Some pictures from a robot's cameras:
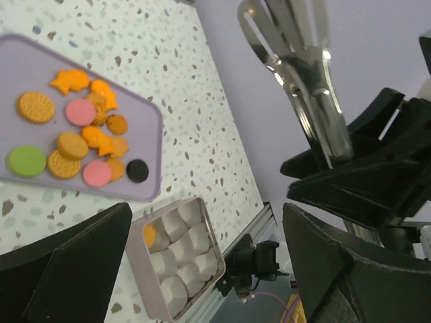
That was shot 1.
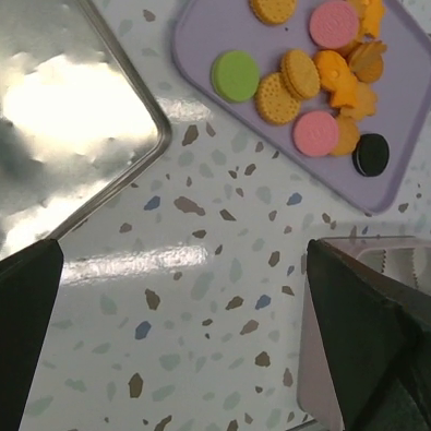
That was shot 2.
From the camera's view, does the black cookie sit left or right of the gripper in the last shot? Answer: Right
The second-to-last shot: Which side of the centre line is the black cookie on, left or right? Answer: Left
